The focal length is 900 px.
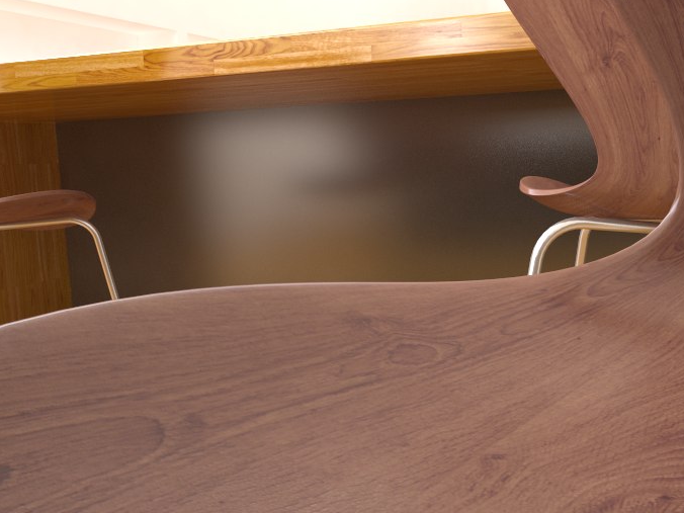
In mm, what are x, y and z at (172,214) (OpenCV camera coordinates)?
(-415, -103, 2236)

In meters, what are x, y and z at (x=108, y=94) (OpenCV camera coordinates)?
(-0.39, -0.27, 1.56)

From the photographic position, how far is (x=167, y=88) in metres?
1.48

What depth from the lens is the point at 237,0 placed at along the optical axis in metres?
4.71

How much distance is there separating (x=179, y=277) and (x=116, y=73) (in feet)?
3.07

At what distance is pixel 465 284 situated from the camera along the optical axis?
260mm

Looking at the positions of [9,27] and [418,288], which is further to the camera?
[9,27]

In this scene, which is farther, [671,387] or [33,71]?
[33,71]

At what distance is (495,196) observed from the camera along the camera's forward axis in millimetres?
1899

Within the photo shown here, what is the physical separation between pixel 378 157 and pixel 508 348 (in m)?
1.78

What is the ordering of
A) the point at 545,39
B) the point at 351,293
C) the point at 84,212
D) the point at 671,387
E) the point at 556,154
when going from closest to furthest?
1. the point at 671,387
2. the point at 351,293
3. the point at 545,39
4. the point at 84,212
5. the point at 556,154

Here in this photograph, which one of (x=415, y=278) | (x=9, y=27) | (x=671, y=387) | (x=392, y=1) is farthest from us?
(x=392, y=1)

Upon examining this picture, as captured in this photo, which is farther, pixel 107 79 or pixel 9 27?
pixel 9 27

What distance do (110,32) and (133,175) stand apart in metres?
2.10

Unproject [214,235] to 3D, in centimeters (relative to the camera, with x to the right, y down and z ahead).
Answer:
(-31, -5, 220)

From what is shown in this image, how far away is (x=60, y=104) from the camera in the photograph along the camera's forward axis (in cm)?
175

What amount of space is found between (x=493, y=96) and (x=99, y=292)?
1.14 m

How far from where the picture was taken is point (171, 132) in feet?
7.25

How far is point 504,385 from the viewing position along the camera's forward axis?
0.21 meters

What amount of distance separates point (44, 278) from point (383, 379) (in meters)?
2.24

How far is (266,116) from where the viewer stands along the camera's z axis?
210cm

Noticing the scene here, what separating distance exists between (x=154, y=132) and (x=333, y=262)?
1.84 feet

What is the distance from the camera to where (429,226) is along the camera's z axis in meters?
1.97
